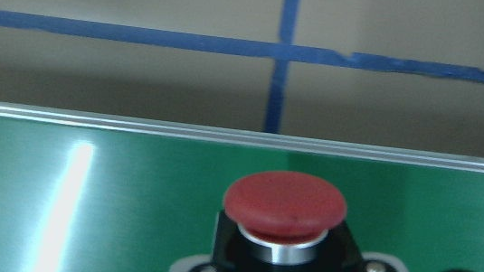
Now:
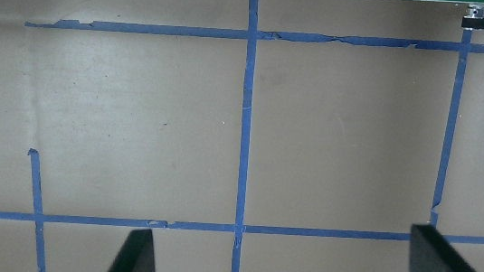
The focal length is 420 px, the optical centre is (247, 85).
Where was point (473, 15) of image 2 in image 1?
out of view
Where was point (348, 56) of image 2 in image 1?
out of view
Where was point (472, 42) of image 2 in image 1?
out of view
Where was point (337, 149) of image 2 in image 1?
out of view
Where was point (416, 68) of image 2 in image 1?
out of view
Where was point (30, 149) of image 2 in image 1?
out of view
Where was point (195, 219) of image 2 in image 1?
out of view
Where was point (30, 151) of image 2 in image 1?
out of view
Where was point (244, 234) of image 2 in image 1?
out of view
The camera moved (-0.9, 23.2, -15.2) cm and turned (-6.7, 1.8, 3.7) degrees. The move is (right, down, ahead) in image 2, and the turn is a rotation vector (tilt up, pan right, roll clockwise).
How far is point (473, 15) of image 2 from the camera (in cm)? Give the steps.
In image 1: out of view, so can't triangulate
Depth ≈ 41.4 cm
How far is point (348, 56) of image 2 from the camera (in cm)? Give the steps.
In image 1: out of view, so can't triangulate
Depth ≈ 46.9 cm
